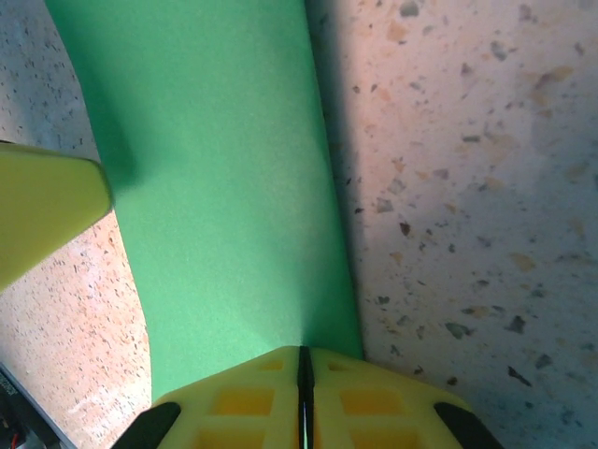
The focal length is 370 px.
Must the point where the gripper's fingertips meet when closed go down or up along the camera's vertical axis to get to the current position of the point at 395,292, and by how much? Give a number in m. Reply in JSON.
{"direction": "up", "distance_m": 0.022}

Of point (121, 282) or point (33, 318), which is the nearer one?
point (121, 282)

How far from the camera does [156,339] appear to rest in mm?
138

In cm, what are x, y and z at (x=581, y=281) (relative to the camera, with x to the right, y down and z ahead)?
(4.1, 0.8, 5.3)

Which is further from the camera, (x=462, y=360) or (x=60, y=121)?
(x=60, y=121)

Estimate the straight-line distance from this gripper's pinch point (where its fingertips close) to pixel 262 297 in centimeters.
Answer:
2.0

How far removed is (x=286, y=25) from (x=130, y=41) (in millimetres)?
50

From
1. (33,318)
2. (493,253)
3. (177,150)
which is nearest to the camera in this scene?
(493,253)

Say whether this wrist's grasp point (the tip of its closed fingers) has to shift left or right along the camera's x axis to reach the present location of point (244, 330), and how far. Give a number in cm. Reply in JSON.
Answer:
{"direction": "left", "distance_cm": 1.7}

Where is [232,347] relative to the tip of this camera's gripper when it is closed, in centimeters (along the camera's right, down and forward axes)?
(-2.2, 0.1, 1.7)

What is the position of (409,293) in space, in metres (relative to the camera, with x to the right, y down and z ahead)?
(0.021, 0.013, 0.071)

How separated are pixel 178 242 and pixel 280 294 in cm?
3.9

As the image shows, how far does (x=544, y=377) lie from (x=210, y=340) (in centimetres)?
8.9

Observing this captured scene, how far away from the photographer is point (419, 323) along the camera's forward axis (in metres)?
0.07

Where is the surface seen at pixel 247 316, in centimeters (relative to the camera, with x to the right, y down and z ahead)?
(-1.5, 2.4, 10.0)

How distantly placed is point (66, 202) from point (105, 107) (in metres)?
0.04

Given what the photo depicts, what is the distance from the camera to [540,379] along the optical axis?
61mm

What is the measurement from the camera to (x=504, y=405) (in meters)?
0.07

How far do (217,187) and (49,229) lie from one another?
4.2 centimetres

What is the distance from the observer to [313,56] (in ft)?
0.22

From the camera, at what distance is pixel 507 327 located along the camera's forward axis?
0.202 ft

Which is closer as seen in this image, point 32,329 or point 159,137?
point 159,137

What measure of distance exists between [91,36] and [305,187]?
8.1 cm

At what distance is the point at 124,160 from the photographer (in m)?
0.11

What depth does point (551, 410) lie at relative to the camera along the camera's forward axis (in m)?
0.06

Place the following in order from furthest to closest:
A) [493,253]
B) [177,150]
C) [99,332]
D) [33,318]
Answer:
[33,318] > [99,332] > [177,150] > [493,253]

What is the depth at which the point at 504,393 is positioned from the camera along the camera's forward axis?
0.07m
